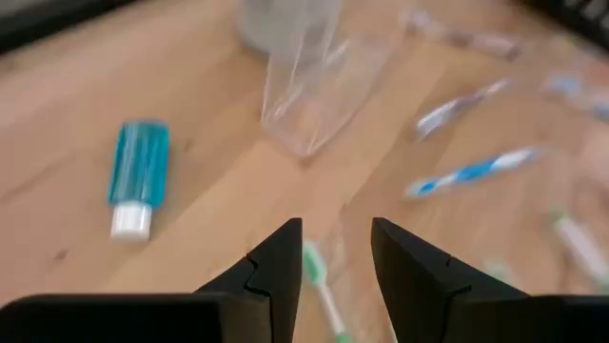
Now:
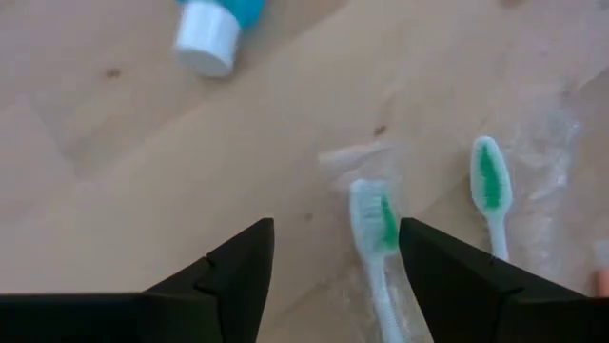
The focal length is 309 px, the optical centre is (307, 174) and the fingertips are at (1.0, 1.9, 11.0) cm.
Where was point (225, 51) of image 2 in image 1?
[144, 227]
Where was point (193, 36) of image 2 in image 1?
[123, 223]
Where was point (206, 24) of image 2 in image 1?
[130, 214]
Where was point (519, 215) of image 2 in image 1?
[333, 279]
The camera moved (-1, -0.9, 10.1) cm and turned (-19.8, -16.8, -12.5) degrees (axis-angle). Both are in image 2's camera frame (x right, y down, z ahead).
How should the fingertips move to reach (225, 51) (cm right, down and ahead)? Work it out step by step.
In image 1: (144, 227)
Lens distortion: small
With the camera's turn undone = (144, 227) rotated by (19.8, 16.8, 12.5) degrees = (250, 95)
Shift in y = 95 - 51 = 44 px
Pixels from centre = 95 - 174 = -79 px
Depth = (focal length * move down - pixels from centre * move ahead) / shift = (309 * (-0.9) - (-79) * 10.1) / 44 = (-278.1 - (-797.9)) / 44 = 519.8 / 44 = 11.8 cm
Right of the camera = (x - centre x) * depth / focal length = (225 - 307) * 11.8 / 309 = -3.1 cm
Down from the camera = (y - centre y) * depth / focal length = (51 - 174) * 11.8 / 309 = -4.7 cm
Offset = (right, down, depth) - fingertips = (-3.1, -4.7, 11.8) - (1.0, 1.9, 11.0) = (-4.1, -6.6, 0.8) cm
Between the fingers? no
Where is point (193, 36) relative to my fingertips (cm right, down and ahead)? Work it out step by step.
In image 1: (123, 223)
Lens distortion: small
With the camera's turn undone = (123, 223) rotated by (19.8, 16.8, 12.5) degrees = (233, 88)
Shift in y = 88 - 36 = 52 px
Pixels from centre = 88 - 174 = -86 px
Depth = (focal length * move down - pixels from centre * move ahead) / shift = (309 * (-0.9) - (-86) * 10.1) / 52 = (-278.1 - (-868.6)) / 52 = 590.5 / 52 = 11.4 cm
Right of the camera = (x - centre x) * depth / focal length = (193 - 307) * 11.4 / 309 = -4.2 cm
Down from the camera = (y - centre y) * depth / focal length = (36 - 174) * 11.4 / 309 = -5.1 cm
Offset = (right, down, depth) - fingertips = (-4.2, -5.1, 11.4) - (1.0, 1.9, 11.0) = (-5.2, -7.0, 0.4) cm
Between the fingers? no
